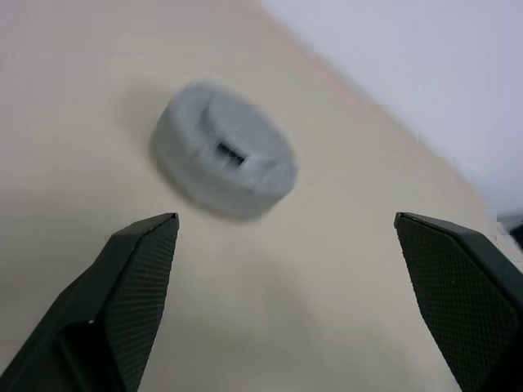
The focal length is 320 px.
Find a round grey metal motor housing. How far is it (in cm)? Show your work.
Position in the image: (224, 153)
Edge pixels: (171, 100), (274, 204)
Size in pixels = sqrt((274 - 171)^2 + (204 - 100)^2) = 146 px
True size ≈ 8.4 cm
Depth = focal length * true size / size in pixels = 320 * 8.4 / 146 = 18.4 cm
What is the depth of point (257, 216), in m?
0.208
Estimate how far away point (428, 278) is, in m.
0.083
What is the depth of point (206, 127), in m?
0.179
